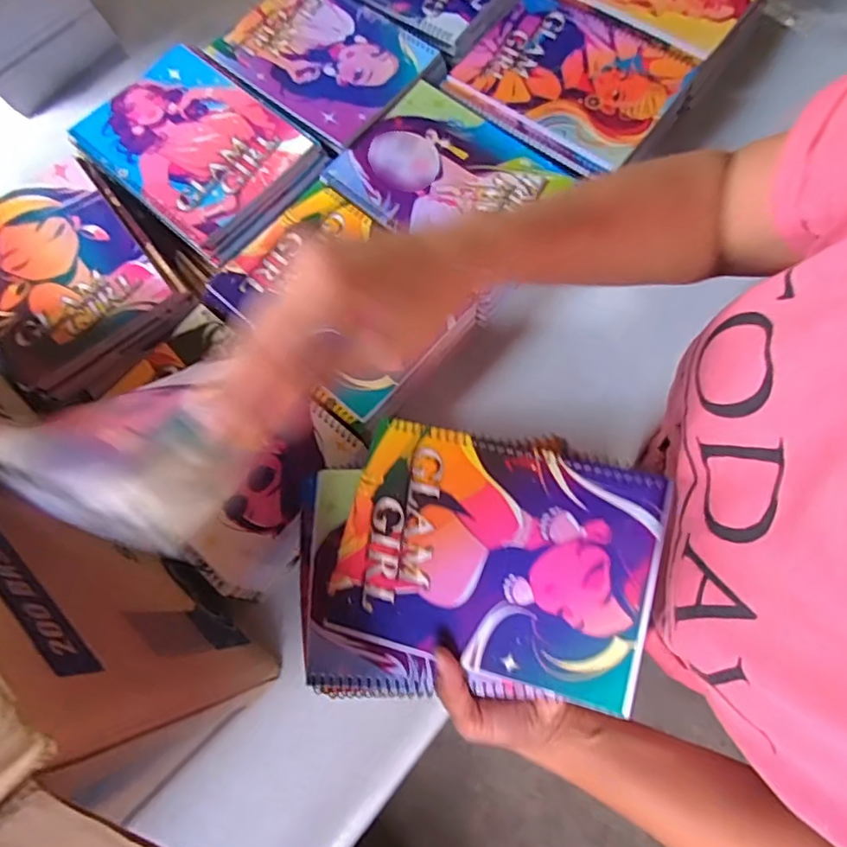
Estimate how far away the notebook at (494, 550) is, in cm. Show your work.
Edge pixels: (340, 536), (653, 598)
Actual span: about 20.9 cm
Span in pixels = sqrt((653 - 340)^2 + (598 - 536)^2) = 319 px
Focal length: about 570 px
Depth = focal length * actual span / span in pixels = 570 * 20.9 / 319 = 37.3 cm
